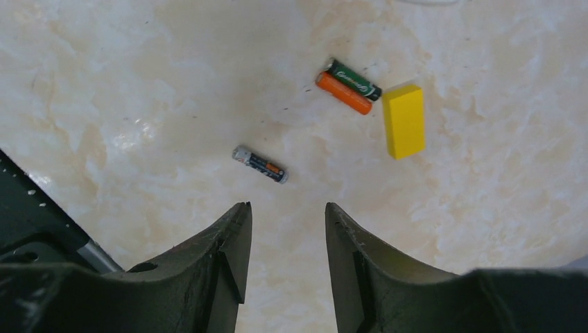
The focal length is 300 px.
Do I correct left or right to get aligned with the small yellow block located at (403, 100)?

right

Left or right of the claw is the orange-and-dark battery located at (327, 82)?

right

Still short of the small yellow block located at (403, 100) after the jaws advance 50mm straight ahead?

yes

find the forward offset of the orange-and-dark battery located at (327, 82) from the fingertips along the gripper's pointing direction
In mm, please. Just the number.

82

